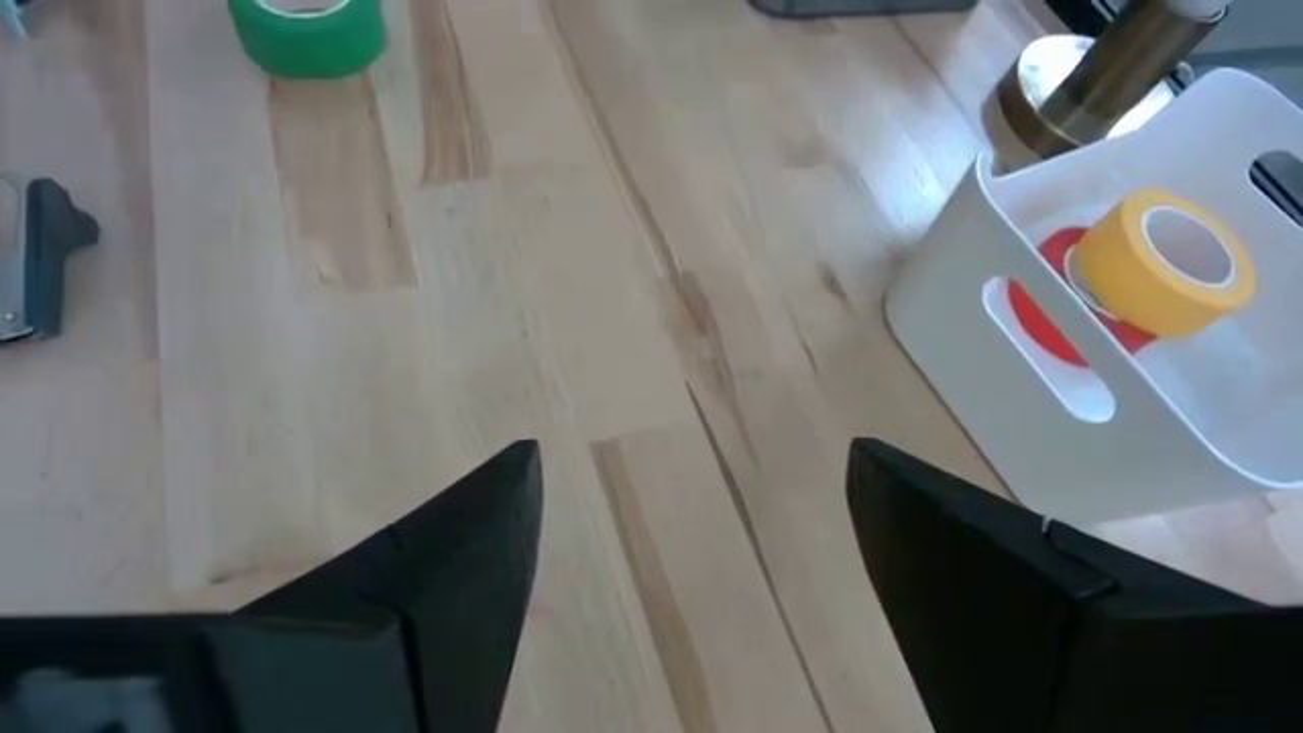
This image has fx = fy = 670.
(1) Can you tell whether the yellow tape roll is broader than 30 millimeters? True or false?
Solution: true
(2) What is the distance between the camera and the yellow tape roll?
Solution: Roughly 265 millimeters from the viewpoint.
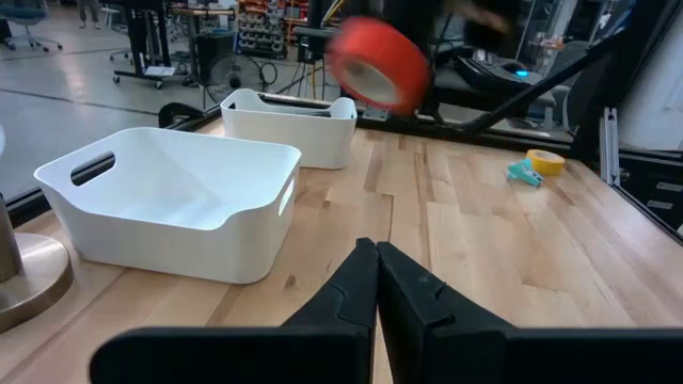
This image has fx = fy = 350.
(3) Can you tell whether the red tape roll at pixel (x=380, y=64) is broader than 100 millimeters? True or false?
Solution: false
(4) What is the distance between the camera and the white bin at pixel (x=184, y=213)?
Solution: Roughly 375 millimeters from the viewpoint.
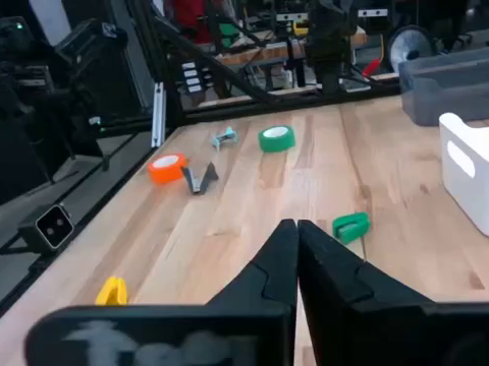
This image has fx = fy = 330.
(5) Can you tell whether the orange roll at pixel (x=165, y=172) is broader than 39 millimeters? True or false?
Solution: true
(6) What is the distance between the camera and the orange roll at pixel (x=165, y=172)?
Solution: Roughly 527 millimeters from the viewpoint.
